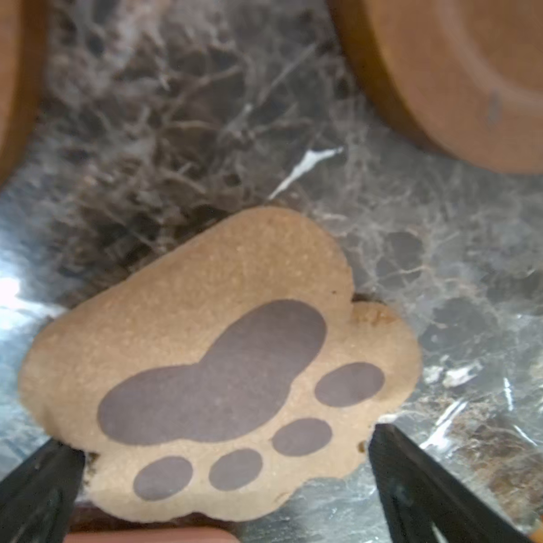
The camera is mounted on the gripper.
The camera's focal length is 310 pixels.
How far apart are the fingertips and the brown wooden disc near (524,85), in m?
0.107 meters

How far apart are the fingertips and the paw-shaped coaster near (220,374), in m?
0.026 meters

